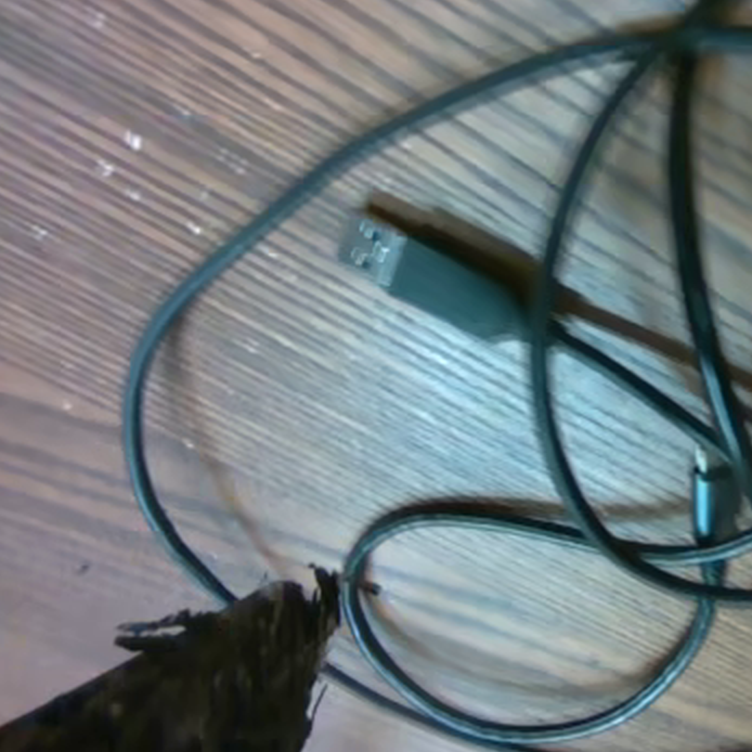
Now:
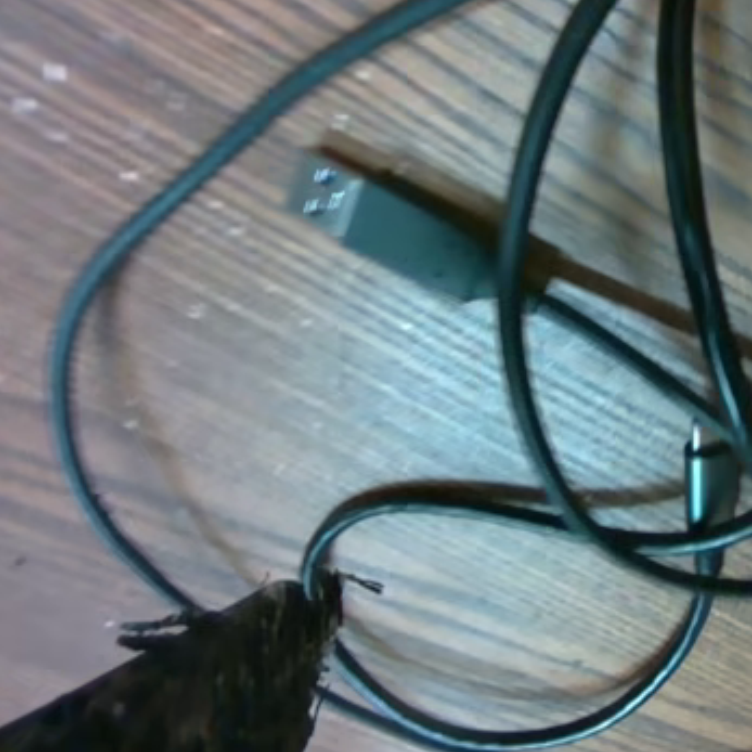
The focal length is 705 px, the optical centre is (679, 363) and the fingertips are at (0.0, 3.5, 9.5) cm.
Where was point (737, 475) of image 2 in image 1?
[738, 495]
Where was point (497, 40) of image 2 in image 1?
[526, 116]
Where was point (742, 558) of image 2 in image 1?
[745, 568]
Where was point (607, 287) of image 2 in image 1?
[622, 327]
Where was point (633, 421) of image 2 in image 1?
[646, 445]
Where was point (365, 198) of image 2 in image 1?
[407, 253]
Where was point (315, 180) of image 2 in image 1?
[364, 237]
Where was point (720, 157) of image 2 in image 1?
[721, 215]
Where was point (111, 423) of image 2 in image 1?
[174, 444]
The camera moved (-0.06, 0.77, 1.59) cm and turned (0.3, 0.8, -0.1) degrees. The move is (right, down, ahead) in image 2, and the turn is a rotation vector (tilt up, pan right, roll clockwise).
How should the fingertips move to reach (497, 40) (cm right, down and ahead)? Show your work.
In image 1: (526, 116)
Lens distortion: small
Corrected for the turn = (526, 116) rotated by (-0.3, -0.8, 0.1) degrees = (516, 119)
Disparity in y = 119 − 40 = 79 px
Pixels from centre = 119 − 363 = -244 px
Depth = (focal length × move down − pixels from centre × move ahead) ÷ disparity = (705 × 0.77 − (-244) × 1.59) ÷ 79 = (542.85 − (-387.96)) ÷ 79 = 930.81 ÷ 79 = 11.8 cm
Right of the camera = (x − centre x) × depth ÷ focal length = (497 − 679) × 11.8 ÷ 705 = -3.0 cm
Down from the camera = (y − centre y) × depth ÷ focal length = (40 − 363) × 11.8 ÷ 705 = -5.4 cm
From the fingertips = (right, down, depth) − fingertips = (-3.0, -5.4, 11.8) − (0.0, 3.5, 9.5) = (-3.0, -8.9, 2.3) cm
If I closed now, would that point be between the fingertips? no
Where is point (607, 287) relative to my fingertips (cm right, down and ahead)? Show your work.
In image 1: (622, 327)
Lens distortion: small
Corrected for the turn = (622, 327) rotated by (-0.3, -0.8, 0.1) degrees = (612, 331)
Disparity in y = 331 − 287 = 44 px
Pixels from centre = 331 − 363 = -32 px
Depth = (focal length × move down − pixels from centre × move ahead) ÷ disparity = (705 × 0.77 − (-32) × 1.59) ÷ 44 = (542.85 − (-50.88)) ÷ 44 = 593.73 ÷ 44 = 13.5 cm
Right of the camera = (x − centre x) × depth ÷ focal length = (607 − 679) × 13.5 ÷ 705 = -1.4 cm
Down from the camera = (y − centre y) × depth ÷ focal length = (287 − 363) × 13.5 ÷ 705 = -1.5 cm
From the fingertips = (right, down, depth) − fingertips = (-1.4, -1.5, 13.5) − (0.0, 3.5, 9.5) = (-1.4, -5.0, 4.0) cm
If I closed now, would that point be between the fingertips? no
